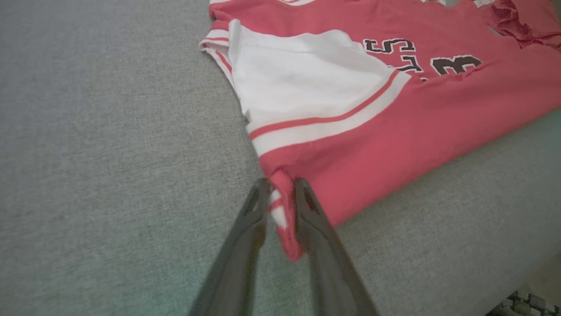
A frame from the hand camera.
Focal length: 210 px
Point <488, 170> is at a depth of 171 millimetres.
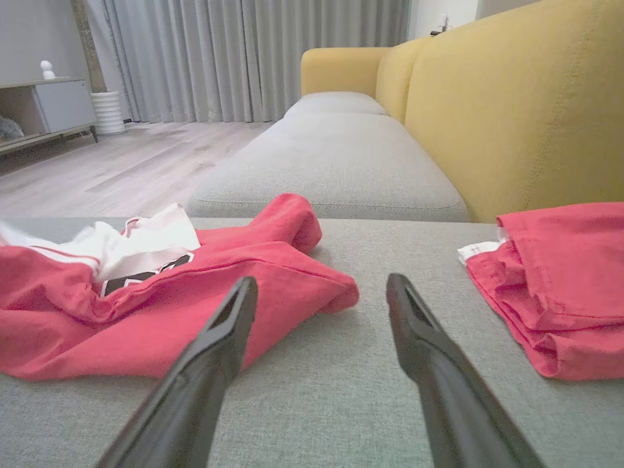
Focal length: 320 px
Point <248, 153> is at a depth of 812 millimetres.
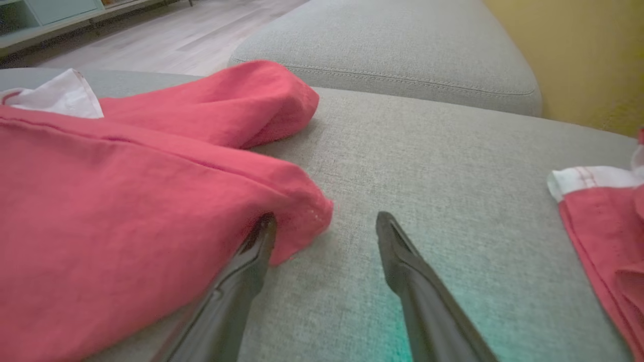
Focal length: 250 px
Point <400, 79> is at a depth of 368 millimetres.
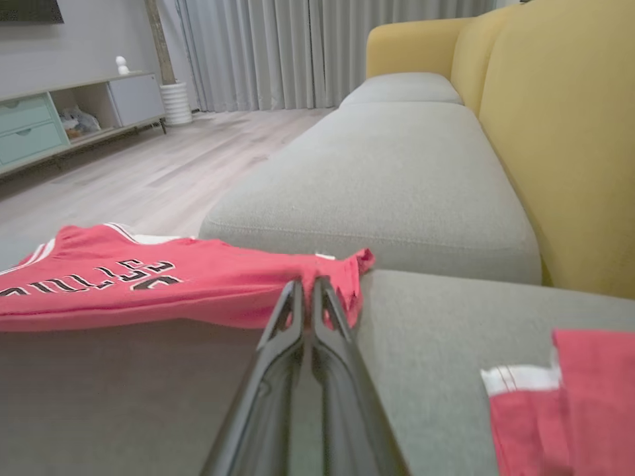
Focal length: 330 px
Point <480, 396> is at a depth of 201 millimetres.
